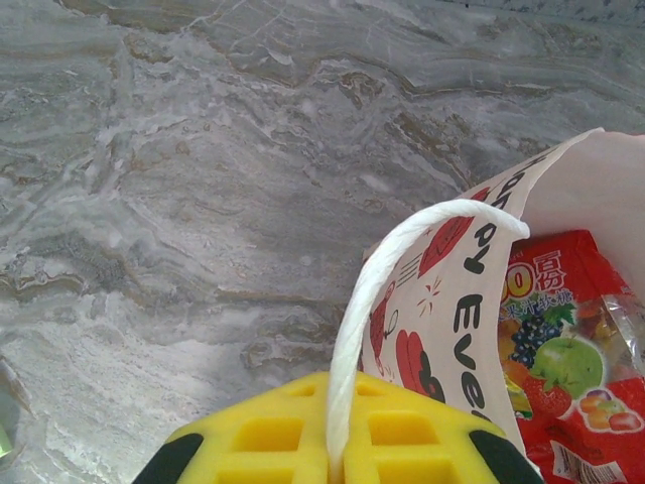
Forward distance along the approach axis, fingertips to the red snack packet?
Approx. 0.131 m
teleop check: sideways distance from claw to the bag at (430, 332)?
0.036 m right
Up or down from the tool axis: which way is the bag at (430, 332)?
Down
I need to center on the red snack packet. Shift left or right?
Right
